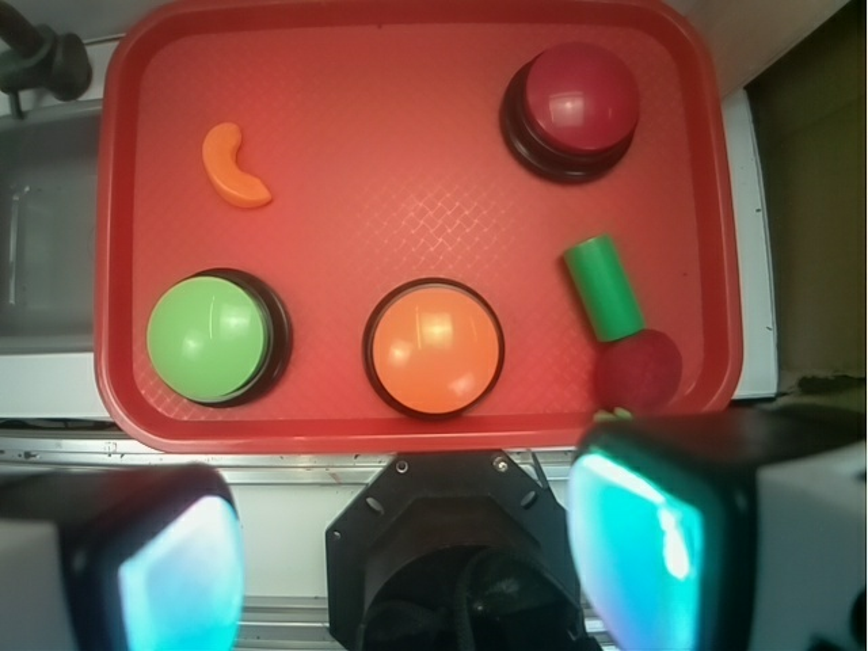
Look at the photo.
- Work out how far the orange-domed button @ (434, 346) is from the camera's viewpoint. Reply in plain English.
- Looking through the camera, the orange-domed button @ (434, 346) is about 10 inches away.
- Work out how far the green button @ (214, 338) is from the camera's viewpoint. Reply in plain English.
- Looking through the camera, the green button @ (214, 338) is about 11 inches away.
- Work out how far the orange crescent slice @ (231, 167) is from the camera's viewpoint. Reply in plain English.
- Looking through the camera, the orange crescent slice @ (231, 167) is about 12 inches away.
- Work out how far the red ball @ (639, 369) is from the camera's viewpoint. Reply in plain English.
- Looking through the camera, the red ball @ (639, 369) is about 11 inches away.
